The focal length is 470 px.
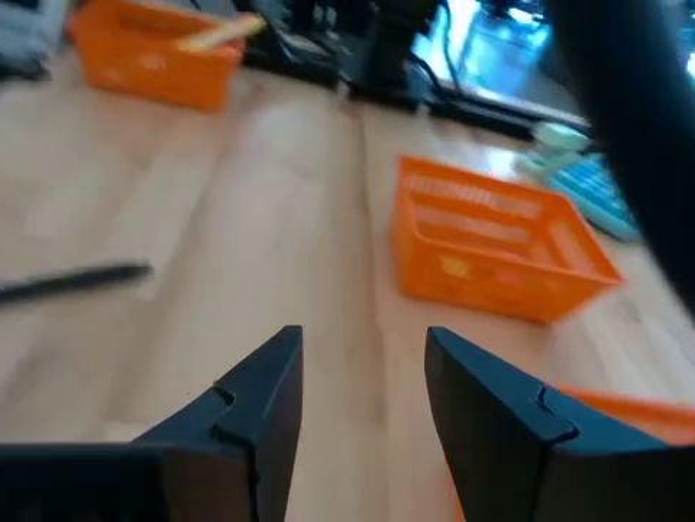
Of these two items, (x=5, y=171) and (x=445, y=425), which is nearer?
(x=445, y=425)

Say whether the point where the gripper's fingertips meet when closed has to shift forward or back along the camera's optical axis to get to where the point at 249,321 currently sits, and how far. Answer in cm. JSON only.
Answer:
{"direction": "forward", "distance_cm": 16.7}

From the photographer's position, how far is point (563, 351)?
33.9 cm

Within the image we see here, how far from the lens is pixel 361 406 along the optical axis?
0.836ft

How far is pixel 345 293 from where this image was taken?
31.9 centimetres

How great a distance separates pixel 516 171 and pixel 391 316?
0.335 m

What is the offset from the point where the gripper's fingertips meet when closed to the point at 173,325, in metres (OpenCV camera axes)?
(-0.103, 0.016, 0.150)

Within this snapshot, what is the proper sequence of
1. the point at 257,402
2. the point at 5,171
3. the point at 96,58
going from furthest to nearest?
the point at 96,58 → the point at 5,171 → the point at 257,402

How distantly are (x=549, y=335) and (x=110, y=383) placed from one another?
0.950ft

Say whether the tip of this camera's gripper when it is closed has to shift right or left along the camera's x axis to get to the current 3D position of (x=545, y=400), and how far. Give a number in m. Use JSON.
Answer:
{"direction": "right", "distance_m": 0.024}

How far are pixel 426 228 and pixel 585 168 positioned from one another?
0.278 metres

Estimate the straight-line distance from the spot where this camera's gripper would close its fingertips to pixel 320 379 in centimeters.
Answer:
15.9

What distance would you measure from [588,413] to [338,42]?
70.4 cm

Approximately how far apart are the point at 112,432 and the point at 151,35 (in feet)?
1.464

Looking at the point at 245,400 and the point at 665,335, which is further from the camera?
the point at 665,335

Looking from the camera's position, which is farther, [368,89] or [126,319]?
[368,89]

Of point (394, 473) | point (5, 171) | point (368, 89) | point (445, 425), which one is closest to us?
point (445, 425)

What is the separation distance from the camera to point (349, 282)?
0.330 metres

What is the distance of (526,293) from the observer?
32.4 cm

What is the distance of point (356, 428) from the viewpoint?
24.4 cm

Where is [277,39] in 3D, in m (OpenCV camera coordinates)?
(-0.087, -0.271, 0.576)

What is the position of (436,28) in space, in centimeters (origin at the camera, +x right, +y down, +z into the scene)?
(11.1, -29.1, 59.8)

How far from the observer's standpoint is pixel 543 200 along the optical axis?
0.397 meters

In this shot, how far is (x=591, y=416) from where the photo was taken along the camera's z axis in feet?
0.222

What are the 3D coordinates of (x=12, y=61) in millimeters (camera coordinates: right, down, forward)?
(-311, -185, 421)

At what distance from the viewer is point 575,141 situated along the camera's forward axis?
584mm

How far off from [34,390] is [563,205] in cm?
38.3
